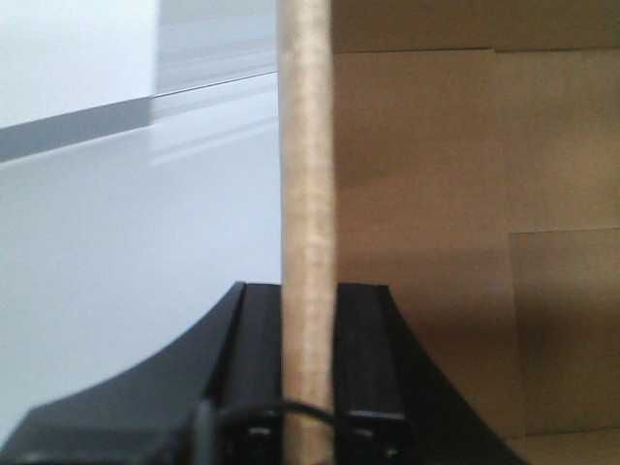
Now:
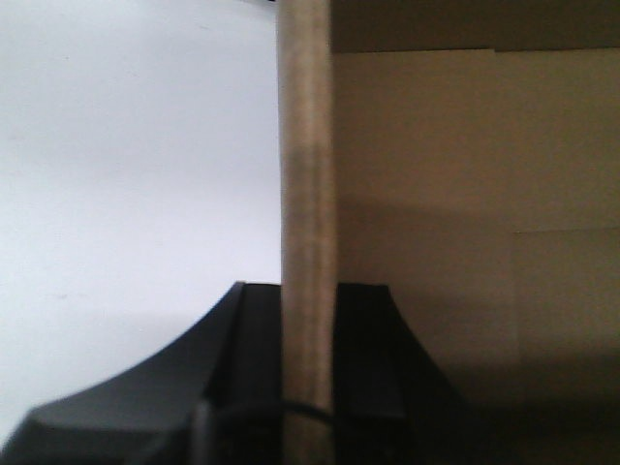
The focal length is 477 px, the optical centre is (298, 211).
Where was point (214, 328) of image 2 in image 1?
on the gripper
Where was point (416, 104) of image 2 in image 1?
[411, 106]
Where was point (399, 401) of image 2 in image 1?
on the gripper
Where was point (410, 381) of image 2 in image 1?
on the gripper
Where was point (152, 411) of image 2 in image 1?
on the gripper
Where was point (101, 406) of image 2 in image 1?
on the gripper
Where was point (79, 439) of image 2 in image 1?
on the gripper
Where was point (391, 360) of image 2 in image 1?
on the gripper
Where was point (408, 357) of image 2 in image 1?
on the gripper
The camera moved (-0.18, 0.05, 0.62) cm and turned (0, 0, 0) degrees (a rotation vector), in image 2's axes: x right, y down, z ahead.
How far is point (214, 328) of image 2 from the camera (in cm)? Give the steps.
Same point in image 1: it moves with the camera, so can't triangulate
Depth ≈ 8.8 cm
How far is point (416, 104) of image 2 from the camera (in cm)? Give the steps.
Same point in image 1: (411, 106)
Lens distortion: small
Without the rotation = (411, 106) rotated by (0, 0, 0) degrees = (411, 106)
Disparity in x = 411 − 416 = -5 px, too small to triangulate
Depth ≈ 31.3 cm
